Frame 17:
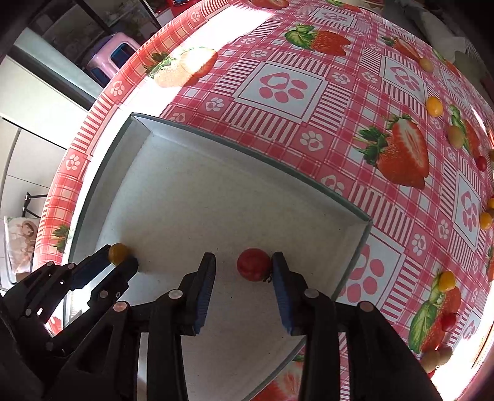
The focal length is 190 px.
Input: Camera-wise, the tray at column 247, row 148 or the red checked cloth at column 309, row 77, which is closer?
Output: tray
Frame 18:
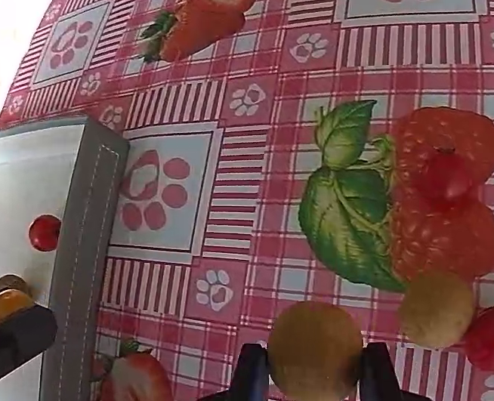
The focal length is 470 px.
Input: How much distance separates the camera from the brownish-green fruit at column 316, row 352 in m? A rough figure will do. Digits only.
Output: 0.11
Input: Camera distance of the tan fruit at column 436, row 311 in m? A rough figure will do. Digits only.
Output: 0.14
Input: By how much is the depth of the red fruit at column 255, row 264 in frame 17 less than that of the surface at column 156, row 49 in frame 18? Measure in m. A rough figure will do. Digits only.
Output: 0.16
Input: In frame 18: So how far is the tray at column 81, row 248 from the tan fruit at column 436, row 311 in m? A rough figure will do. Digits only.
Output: 0.17
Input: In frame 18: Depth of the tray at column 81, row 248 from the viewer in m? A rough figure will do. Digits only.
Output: 0.23
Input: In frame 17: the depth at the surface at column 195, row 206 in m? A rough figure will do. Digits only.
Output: 0.15
